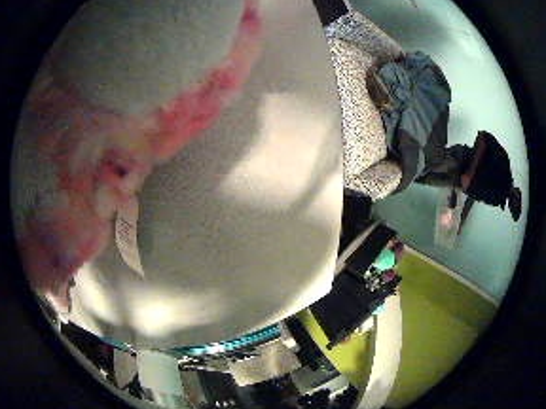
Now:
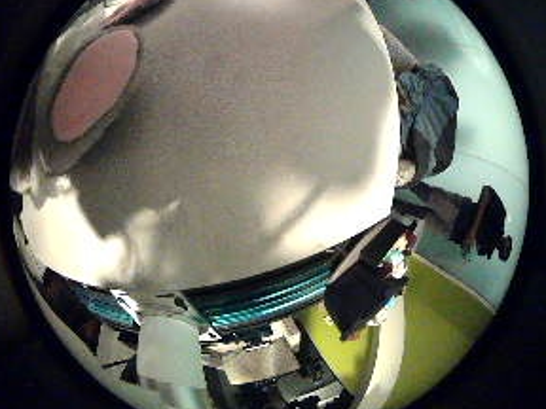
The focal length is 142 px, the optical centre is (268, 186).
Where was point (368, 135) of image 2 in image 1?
[256, 272]
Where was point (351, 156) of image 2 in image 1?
[228, 298]
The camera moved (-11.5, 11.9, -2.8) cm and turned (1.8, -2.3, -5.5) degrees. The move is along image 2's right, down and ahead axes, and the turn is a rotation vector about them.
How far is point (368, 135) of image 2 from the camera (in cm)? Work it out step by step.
Match in image 1: (256, 272)
Lens distortion: too large to triangulate
Estimated depth ≈ 12.2 cm
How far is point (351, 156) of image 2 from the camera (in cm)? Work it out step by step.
Match in image 1: (228, 298)
Lens distortion: too large to triangulate
Estimated depth ≈ 12.0 cm
